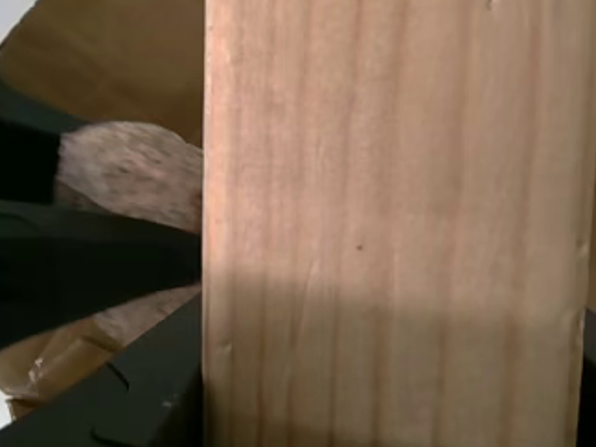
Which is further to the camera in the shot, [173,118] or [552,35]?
[173,118]

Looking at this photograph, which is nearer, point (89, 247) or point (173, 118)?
point (89, 247)

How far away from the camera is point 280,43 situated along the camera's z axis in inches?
2.72

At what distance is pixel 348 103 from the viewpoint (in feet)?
0.227

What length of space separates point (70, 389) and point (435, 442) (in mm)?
36

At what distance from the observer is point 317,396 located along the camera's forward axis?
7.4 centimetres

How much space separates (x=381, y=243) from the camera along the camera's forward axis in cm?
7.1

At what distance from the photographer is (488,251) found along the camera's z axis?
69 mm

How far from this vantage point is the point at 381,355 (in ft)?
0.237

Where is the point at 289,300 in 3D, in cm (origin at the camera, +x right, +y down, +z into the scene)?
(-0.1, 0.8, 7.3)

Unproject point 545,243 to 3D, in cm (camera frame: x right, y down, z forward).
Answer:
(2.4, 0.2, 6.8)

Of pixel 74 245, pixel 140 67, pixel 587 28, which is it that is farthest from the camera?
pixel 140 67

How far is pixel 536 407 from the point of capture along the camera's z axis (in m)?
0.071

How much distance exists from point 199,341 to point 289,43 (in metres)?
0.035

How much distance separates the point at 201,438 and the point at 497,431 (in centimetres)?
3.0

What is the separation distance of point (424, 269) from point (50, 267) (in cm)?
9.3

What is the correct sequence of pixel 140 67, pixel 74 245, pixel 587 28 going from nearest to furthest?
pixel 587 28 → pixel 74 245 → pixel 140 67

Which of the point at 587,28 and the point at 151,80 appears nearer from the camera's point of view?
the point at 587,28

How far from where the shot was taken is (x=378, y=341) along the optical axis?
0.072 metres

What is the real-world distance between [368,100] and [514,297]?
0.024 metres

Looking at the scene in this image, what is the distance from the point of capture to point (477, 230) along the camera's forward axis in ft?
0.226

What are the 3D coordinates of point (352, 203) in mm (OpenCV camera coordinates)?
(5, -2, 71)

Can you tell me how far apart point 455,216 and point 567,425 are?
2.4 centimetres
